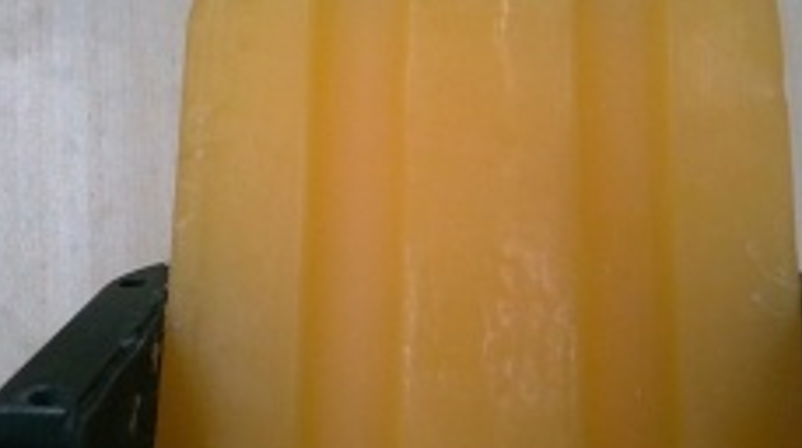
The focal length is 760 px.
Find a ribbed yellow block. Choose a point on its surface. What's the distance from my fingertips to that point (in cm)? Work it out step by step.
Where the fingertips would meet: pixel (454, 292), depth ≈ 11.2 cm
Ribbed yellow block: pixel (485, 411), depth ≈ 7.6 cm
Forward = object depth - fingertip depth = 7.6 - 11.2 = -3.6 cm
Right of the fingertips ≈ 0.0 cm
Down from the fingertips ≈ 1.0 cm
Distance = sqrt(forward^2 + right^2 + down^2) = sqrt((-3.6)^2 + 0.0^2 + 1.0^2) = 3.7 cm
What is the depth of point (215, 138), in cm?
8.2
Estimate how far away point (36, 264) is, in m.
0.19
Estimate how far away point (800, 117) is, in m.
0.21
